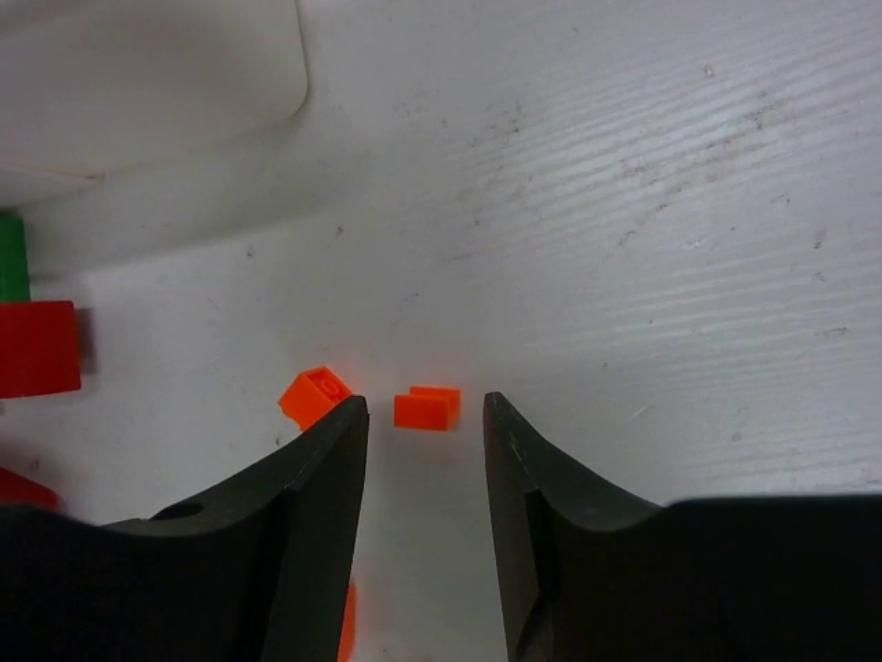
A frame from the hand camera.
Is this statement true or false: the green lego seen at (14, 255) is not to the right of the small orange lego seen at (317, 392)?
True.
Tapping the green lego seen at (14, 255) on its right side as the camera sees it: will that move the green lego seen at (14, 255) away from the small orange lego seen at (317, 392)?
Yes.
